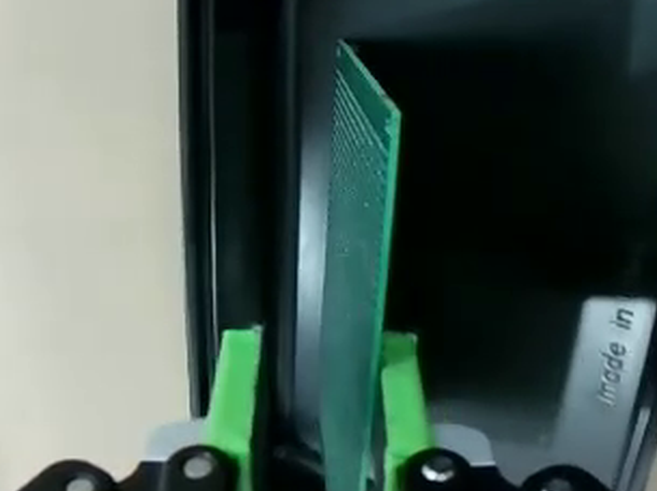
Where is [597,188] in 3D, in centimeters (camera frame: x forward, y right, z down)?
(16.6, 6.1, -1.2)

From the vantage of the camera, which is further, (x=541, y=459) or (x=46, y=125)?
(x=46, y=125)

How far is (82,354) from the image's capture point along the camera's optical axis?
1.119ft

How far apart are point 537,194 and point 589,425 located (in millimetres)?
61

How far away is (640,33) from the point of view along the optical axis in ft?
0.488

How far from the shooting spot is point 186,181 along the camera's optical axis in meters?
0.205

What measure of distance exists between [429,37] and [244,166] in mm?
64

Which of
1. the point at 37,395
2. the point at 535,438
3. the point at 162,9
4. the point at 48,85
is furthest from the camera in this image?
the point at 37,395

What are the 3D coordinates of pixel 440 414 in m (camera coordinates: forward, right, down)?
(0.214, 0.032, 0.048)

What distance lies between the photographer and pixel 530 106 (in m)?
0.170

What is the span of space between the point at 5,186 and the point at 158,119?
0.131m

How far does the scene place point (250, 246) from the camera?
22.3 cm

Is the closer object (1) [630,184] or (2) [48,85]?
(1) [630,184]

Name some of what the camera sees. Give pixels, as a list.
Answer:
- green board (360, 281)

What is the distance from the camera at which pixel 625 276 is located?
0.168 metres

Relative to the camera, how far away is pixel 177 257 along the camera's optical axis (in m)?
0.273

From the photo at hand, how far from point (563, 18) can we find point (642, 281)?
62mm

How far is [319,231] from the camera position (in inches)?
8.85
